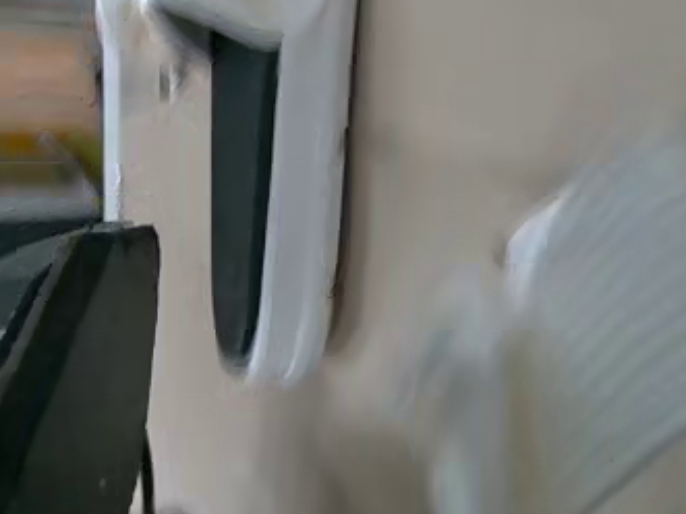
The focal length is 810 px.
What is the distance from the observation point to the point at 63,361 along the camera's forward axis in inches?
2.69

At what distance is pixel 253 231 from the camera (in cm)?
25.3

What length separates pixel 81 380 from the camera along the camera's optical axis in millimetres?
72

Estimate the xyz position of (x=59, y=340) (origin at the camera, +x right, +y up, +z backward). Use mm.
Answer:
(-24, -7, -70)

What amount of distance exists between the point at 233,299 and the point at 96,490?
0.199 m

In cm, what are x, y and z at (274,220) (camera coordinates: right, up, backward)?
(-2.1, 1.2, -24.9)

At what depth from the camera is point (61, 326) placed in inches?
2.79

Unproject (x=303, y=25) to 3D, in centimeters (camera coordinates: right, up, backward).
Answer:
(-1.2, 7.1, -24.2)

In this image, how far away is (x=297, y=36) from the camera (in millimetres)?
242

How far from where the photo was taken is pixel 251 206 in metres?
0.254

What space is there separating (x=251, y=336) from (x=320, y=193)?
0.169ft

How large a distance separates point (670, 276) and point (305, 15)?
18.2 centimetres

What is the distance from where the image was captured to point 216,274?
29.4 centimetres

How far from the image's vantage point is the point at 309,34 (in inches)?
9.57

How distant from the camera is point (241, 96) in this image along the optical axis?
263 millimetres

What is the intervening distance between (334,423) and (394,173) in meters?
0.093
